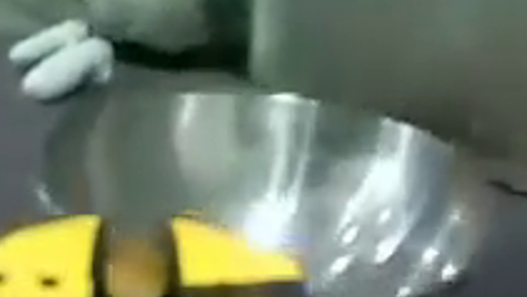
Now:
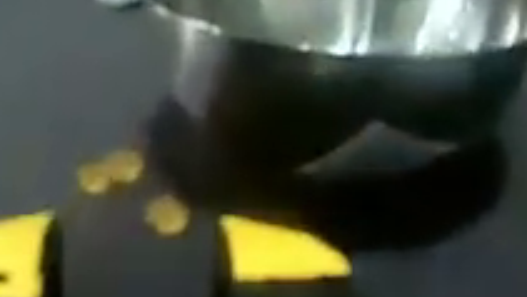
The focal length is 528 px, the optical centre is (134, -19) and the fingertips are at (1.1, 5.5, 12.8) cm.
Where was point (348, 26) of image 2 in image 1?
[276, 177]
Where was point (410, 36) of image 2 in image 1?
[342, 201]
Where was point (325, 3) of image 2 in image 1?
[253, 153]
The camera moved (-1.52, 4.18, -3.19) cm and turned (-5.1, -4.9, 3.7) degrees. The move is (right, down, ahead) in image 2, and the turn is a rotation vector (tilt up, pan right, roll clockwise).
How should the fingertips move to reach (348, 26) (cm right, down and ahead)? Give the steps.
Match in image 1: (276, 177)
Lens distortion: too large to triangulate
Estimated depth ≈ 29.4 cm
Right of the camera ≈ 12.7 cm
Down from the camera ≈ 2.6 cm
Offset = (right, down, depth) - fingertips = (12.7, 2.6, 29.4) - (1.1, 5.5, 12.8) = (11.6, -2.9, 16.6) cm
Between the fingers? no
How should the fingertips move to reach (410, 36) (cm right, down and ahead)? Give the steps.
Match in image 1: (342, 201)
Lens distortion: too large to triangulate
Estimated depth ≈ 26.8 cm
Right of the camera ≈ 15.6 cm
Down from the camera ≈ 3.1 cm
Offset = (right, down, depth) - fingertips = (15.6, 3.1, 26.8) - (1.1, 5.5, 12.8) = (14.5, -2.4, 14.0) cm
Between the fingers? no
